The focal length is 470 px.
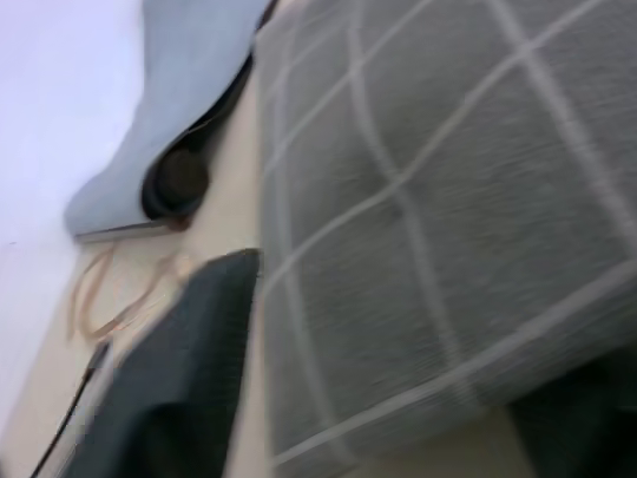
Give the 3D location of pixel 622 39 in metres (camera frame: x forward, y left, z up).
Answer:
(0.066, -0.045, 0.030)

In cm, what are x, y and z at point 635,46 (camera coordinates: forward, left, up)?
(6.4, -4.6, 2.8)

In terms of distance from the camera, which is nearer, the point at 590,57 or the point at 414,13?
the point at 590,57

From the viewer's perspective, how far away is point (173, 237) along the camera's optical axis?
28.4cm

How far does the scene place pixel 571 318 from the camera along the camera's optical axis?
62mm

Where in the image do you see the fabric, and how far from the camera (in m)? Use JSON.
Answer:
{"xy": [459, 213], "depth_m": 0.080}

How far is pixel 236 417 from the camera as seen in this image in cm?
7.4

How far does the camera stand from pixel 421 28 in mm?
106

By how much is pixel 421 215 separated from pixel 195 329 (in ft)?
0.148

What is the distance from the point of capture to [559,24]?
7.5 centimetres

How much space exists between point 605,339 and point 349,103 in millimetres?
83

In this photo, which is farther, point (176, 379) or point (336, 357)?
point (336, 357)

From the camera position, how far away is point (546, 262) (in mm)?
64

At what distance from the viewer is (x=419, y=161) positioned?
0.300 feet

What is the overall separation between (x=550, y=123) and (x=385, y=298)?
0.041 m

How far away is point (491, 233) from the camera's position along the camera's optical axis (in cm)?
7.3
